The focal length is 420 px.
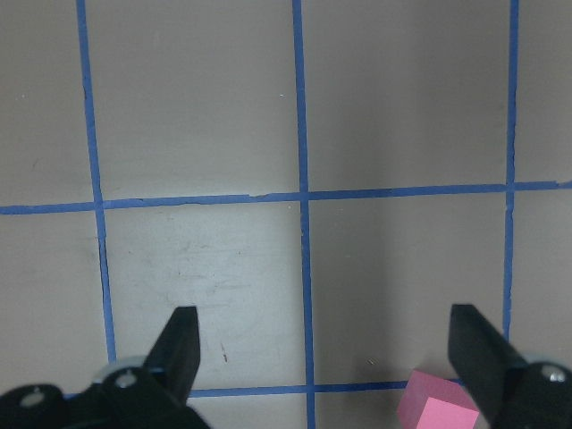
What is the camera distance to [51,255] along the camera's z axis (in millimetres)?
490

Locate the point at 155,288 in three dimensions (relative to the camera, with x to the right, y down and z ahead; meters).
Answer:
(-0.163, 0.089, 0.496)

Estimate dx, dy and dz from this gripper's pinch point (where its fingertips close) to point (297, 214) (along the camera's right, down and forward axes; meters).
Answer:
(-0.007, -0.037, 0.328)

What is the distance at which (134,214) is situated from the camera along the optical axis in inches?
19.12

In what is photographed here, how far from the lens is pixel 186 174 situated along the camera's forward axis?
0.481 metres

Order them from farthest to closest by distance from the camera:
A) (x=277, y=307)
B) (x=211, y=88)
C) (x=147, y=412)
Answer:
(x=277, y=307), (x=211, y=88), (x=147, y=412)

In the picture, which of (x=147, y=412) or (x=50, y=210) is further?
(x=50, y=210)

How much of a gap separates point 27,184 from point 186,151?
0.617ft

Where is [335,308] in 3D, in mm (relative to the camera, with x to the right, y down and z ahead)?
(51, 115, 502)

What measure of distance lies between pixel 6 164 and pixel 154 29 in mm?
229

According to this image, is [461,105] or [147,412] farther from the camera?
[461,105]

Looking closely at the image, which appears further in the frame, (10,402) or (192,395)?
(192,395)

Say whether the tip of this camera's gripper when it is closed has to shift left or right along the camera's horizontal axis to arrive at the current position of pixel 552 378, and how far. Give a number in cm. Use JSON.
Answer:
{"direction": "right", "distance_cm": 4.8}

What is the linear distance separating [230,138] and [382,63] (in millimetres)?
191

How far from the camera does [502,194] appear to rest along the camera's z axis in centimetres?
48.7

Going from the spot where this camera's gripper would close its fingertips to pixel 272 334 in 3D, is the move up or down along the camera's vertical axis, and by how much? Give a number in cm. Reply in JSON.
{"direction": "down", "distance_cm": 10.8}

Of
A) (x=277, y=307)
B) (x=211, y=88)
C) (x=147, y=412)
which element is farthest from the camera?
(x=277, y=307)

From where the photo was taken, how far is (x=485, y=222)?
0.491 metres

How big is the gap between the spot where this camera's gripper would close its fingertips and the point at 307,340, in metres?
0.365

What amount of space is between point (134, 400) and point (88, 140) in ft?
1.474

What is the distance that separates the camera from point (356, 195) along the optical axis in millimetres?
485

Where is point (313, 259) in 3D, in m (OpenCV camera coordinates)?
(0.024, 0.055, 0.494)

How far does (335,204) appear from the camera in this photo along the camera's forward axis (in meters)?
0.486

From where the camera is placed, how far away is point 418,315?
1.652 feet

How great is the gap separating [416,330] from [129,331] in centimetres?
34.7

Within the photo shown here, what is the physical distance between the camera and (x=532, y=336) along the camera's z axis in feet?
1.668

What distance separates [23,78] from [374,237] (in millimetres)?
436
